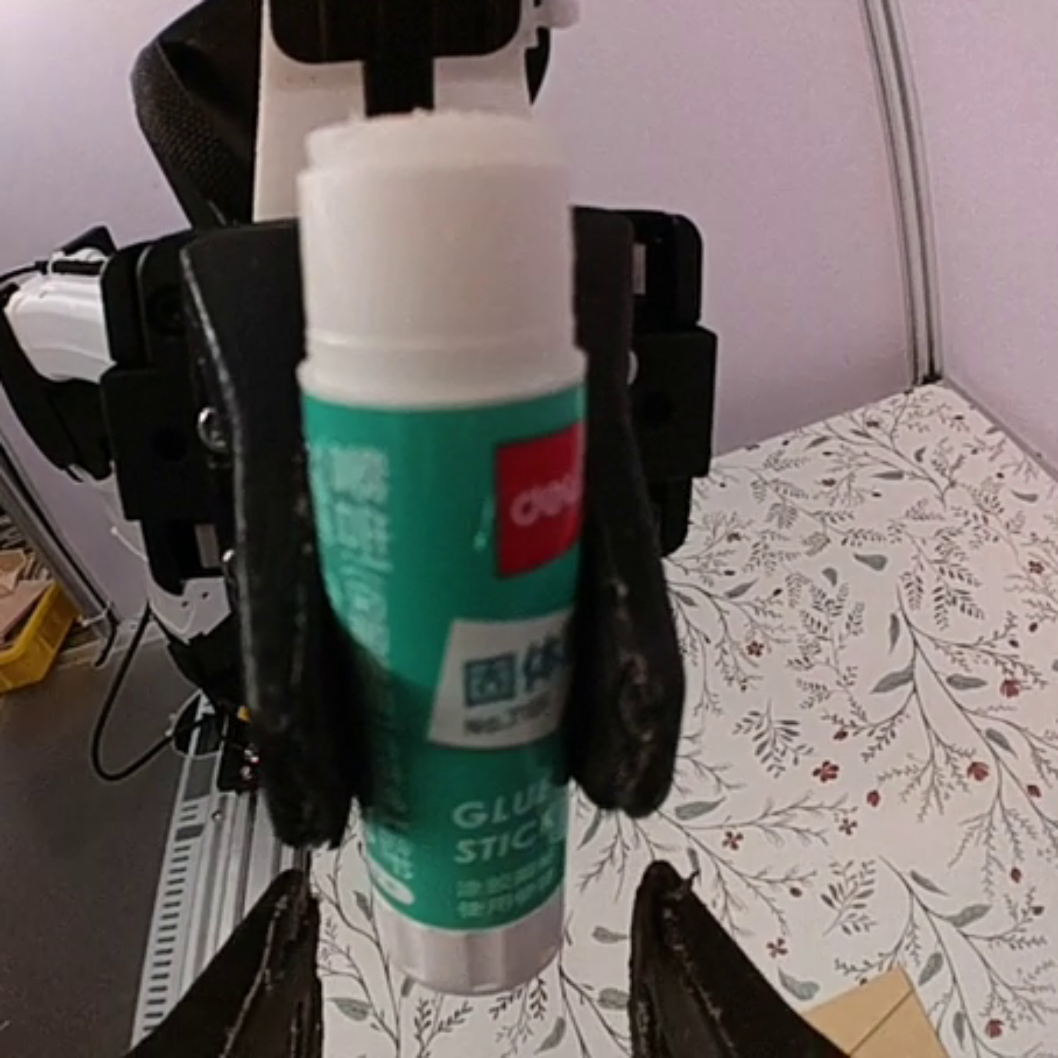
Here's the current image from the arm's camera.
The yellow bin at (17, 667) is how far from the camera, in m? 0.852m, roughly.
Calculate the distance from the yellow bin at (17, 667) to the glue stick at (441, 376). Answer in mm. About 996mm.
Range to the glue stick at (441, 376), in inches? 1.8in or so.
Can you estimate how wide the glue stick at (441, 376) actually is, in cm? My estimate is 1.7cm.
